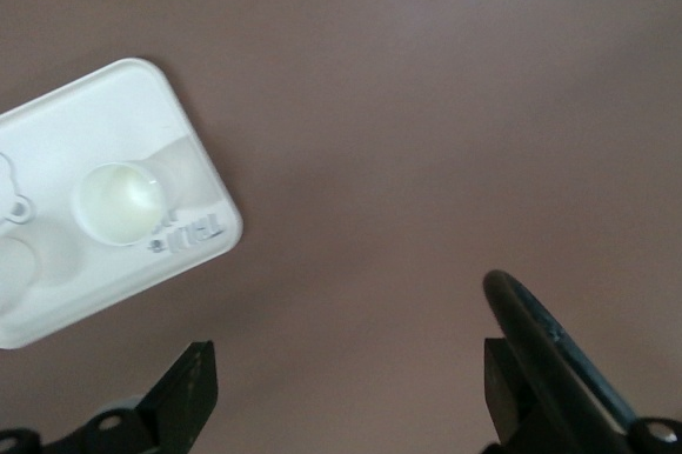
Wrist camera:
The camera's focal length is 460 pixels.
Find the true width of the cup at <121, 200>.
approx. 0.099 metres
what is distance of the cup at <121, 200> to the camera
approx. 0.475 metres
